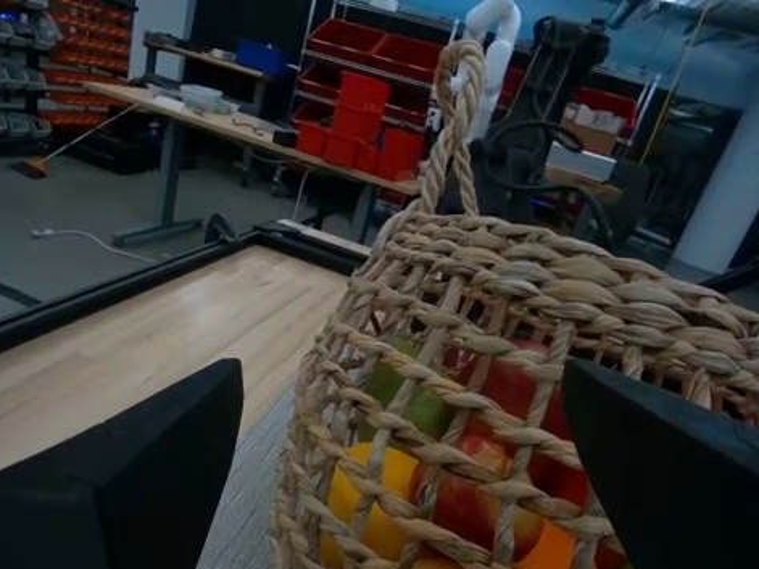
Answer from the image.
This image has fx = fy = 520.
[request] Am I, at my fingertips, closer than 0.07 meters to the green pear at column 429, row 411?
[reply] No
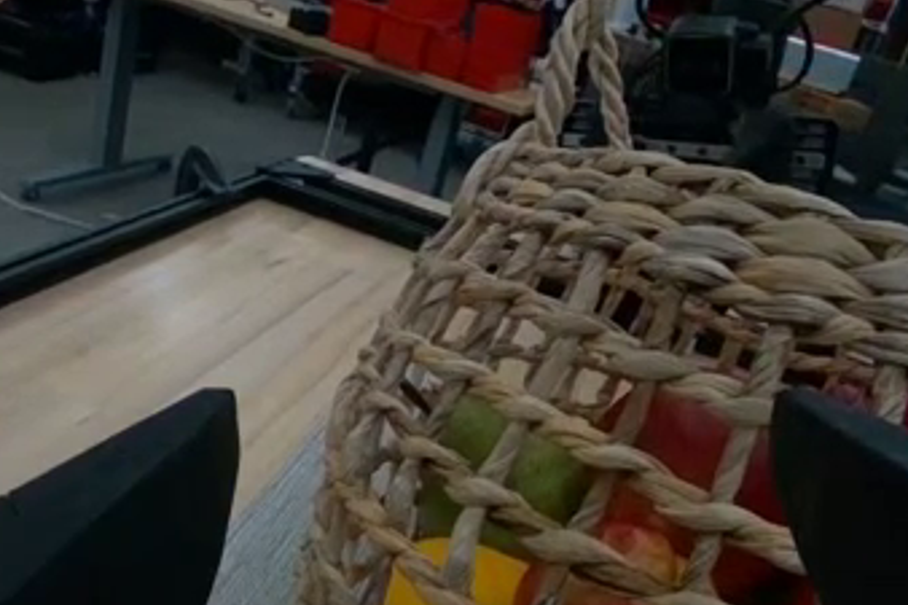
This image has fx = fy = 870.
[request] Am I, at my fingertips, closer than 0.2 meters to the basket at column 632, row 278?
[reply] Yes
